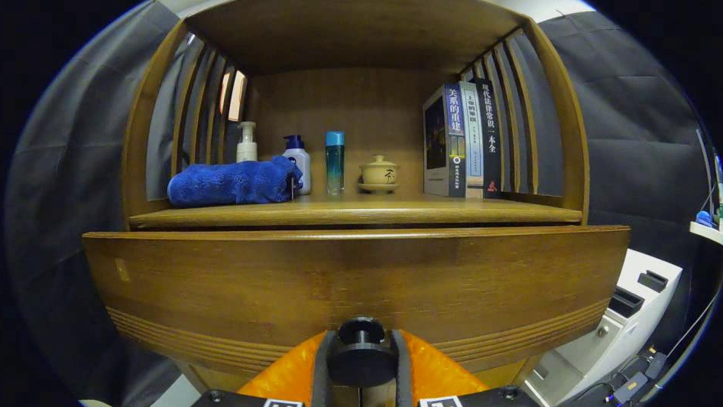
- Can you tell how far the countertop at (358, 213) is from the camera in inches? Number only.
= 8.2
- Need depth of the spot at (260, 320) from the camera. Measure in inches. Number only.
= 5.8
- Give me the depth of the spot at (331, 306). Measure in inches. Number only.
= 5.8
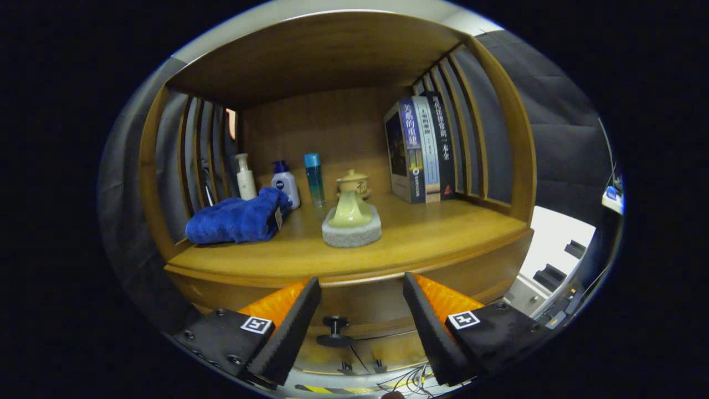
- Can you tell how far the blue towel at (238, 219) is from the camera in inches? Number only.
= 8.7
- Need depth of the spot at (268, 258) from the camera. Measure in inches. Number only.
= 7.5
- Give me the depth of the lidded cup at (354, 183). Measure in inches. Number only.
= 16.6
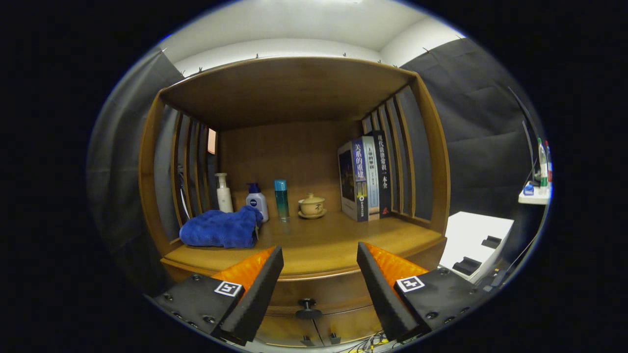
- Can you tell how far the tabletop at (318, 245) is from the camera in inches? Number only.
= 11.5
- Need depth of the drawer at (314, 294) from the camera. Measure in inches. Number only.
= 7.4
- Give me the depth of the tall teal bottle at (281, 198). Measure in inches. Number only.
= 18.8
